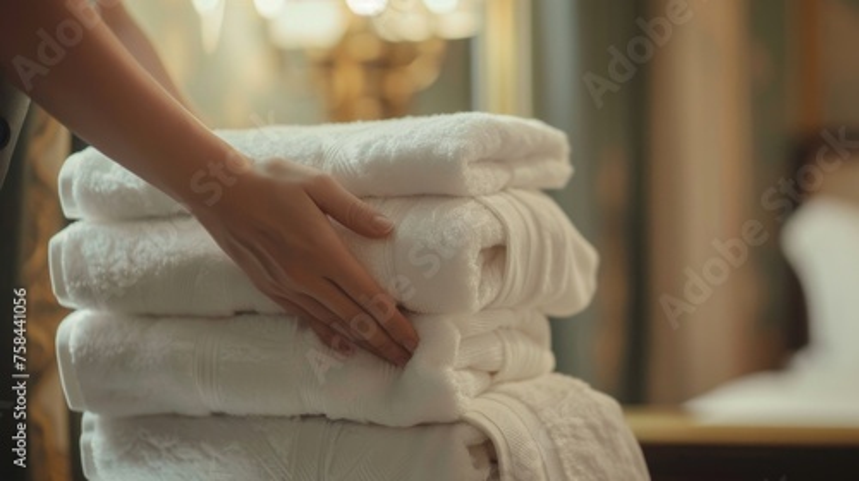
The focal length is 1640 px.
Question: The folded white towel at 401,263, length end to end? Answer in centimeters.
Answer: about 36.0 centimetres

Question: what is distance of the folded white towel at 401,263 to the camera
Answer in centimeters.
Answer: about 103.4 centimetres

